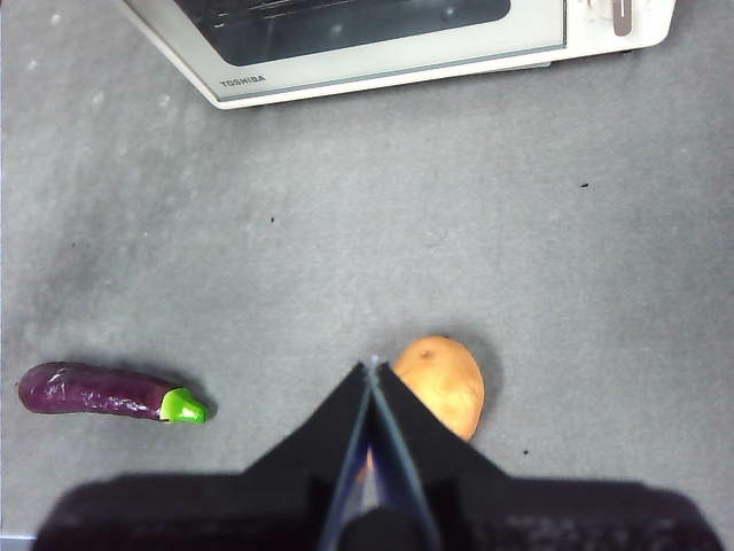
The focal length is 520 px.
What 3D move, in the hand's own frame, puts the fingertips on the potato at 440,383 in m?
0.038 m to the right, 0.095 m down and 0.140 m forward
